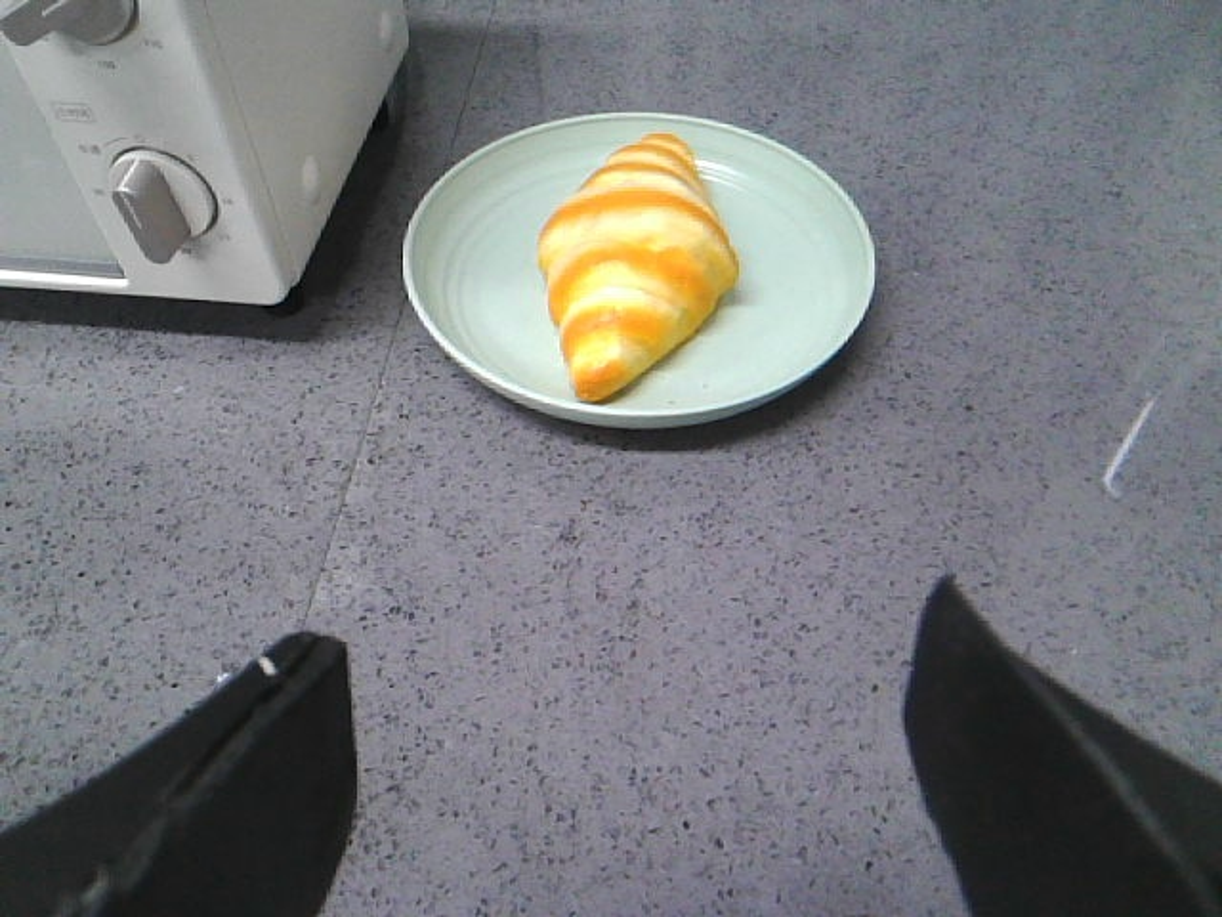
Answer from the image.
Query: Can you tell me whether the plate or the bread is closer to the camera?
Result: the bread
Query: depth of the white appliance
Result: 312 mm
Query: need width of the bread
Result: 75 mm
